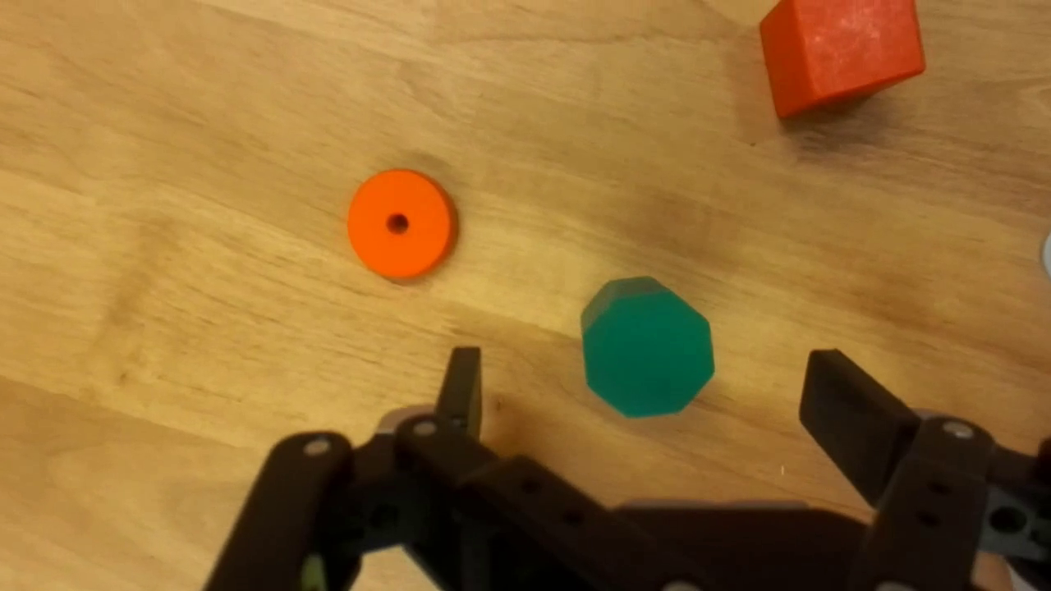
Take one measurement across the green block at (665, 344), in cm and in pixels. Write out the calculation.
Actual span ~ 3.6 cm
Opposite edges: (584, 353), (711, 339)
Span in pixels = sqrt((711 - 584)**2 + (353 - 339)**2) = 128 px
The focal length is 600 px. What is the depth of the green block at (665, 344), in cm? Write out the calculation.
Depth = focal length * actual span / span in pixels = 600 * 3.6 / 128 = 16.9 cm
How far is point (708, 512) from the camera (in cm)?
9.5
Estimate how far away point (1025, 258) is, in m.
0.201
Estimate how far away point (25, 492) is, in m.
0.236
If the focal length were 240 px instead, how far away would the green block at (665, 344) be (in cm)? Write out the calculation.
Depth = focal length * actual span / span in pixels = 240 * 3.6 / 128 = 6.8 cm
